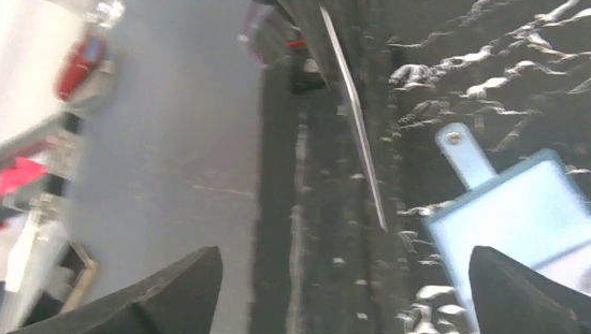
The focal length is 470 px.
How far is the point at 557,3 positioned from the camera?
35.8 cm

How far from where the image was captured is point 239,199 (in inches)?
19.35

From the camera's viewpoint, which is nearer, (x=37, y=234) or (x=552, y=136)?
(x=552, y=136)

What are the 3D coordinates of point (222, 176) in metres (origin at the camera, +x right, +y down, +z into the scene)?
(-0.077, 0.011, 0.523)

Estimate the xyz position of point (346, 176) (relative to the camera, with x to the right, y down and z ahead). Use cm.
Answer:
(4.7, 0.9, 42.2)

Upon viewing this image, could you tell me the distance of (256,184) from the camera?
48.5 centimetres

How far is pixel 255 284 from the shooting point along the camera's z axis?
43.2cm

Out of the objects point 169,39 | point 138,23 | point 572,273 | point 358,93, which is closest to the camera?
point 572,273

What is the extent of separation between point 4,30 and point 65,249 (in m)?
1.515

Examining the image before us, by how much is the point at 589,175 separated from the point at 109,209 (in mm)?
564

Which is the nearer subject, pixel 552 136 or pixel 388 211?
pixel 552 136

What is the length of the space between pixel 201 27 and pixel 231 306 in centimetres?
41.3

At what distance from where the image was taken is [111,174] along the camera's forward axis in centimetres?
67.4

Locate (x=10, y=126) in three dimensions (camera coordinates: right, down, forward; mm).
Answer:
(-920, -128, 1636)

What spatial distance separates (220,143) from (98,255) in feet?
0.732

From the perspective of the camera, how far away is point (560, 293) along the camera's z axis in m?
0.091

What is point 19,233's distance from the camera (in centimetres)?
80.3

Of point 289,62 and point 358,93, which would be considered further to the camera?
point 289,62

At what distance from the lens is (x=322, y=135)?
1.506 feet

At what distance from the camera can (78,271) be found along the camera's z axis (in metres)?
0.604

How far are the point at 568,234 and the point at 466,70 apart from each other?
0.553 feet

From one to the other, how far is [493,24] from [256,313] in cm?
32.6

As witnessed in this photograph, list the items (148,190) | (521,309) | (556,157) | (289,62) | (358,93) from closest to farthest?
(521,309) < (556,157) < (358,93) < (289,62) < (148,190)
